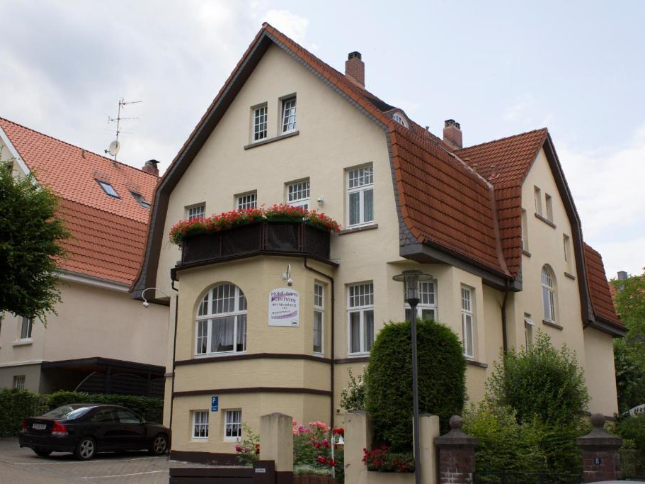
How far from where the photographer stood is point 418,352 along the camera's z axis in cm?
1491

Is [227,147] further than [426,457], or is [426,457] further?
[227,147]

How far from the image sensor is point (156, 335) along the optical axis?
107 feet

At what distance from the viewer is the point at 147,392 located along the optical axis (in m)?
29.9

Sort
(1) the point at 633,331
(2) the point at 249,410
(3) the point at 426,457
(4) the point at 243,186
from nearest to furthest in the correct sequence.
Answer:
(3) the point at 426,457, (2) the point at 249,410, (4) the point at 243,186, (1) the point at 633,331

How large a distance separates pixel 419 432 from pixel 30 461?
10.9 meters

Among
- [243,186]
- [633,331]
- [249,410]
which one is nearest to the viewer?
[249,410]

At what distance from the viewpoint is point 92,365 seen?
27.6 metres

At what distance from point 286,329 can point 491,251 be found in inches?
272

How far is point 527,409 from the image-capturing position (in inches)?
757

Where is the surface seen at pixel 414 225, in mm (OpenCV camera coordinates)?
(2304, -408, 19822)

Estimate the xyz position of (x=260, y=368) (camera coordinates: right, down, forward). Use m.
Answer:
(-1.56, 3.19, 20.03)

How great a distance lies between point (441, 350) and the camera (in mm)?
14994

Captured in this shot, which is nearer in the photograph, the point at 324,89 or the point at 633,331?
the point at 324,89

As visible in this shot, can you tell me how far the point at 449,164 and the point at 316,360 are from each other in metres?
7.09

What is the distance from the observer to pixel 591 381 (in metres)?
29.3

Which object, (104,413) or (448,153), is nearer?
(104,413)

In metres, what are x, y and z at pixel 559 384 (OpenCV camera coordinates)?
(5.78, 3.47, 19.30)

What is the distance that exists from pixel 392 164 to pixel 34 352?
53.8ft

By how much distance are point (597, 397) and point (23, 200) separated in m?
21.0

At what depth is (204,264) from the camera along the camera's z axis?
21.7m

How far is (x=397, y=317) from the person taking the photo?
20.5 m

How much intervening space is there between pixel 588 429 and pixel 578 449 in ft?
4.01
